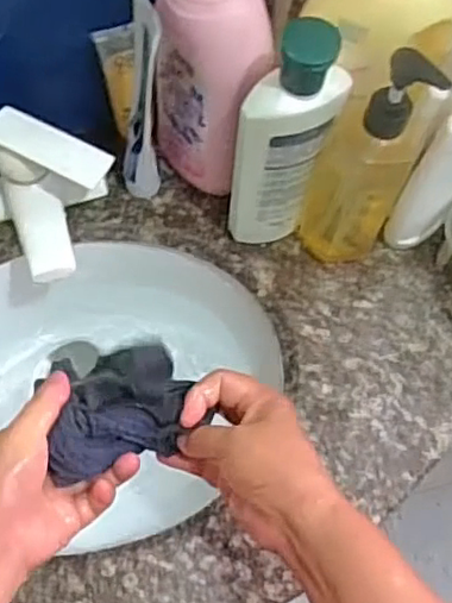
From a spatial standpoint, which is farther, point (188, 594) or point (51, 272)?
point (51, 272)

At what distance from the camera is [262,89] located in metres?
0.514

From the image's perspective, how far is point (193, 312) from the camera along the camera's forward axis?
746 mm

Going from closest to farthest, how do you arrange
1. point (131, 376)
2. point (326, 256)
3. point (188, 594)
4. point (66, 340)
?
point (131, 376), point (188, 594), point (326, 256), point (66, 340)

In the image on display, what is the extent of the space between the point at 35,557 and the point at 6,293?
35.7cm

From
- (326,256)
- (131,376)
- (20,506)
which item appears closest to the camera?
(20,506)

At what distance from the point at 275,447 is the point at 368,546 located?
0.245 ft

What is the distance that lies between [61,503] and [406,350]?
1.054 ft

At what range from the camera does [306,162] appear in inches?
22.25

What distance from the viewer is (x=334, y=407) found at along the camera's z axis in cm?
60.8

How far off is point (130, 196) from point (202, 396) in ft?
0.891

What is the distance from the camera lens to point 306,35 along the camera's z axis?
1.588ft

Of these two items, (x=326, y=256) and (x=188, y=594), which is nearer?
(x=188, y=594)

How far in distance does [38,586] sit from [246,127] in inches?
14.58

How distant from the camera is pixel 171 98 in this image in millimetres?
620

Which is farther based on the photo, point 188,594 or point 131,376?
point 188,594

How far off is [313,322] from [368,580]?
0.957 feet

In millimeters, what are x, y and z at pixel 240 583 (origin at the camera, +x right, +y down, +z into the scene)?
(11, 213, 541)

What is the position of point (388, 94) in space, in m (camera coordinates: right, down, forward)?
(0.107, -0.137, 0.509)

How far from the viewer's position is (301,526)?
0.407 metres

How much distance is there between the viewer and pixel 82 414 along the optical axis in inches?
18.34

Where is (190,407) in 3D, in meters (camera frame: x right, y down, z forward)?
(-0.023, 0.069, 0.471)

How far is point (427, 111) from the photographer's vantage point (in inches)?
21.62
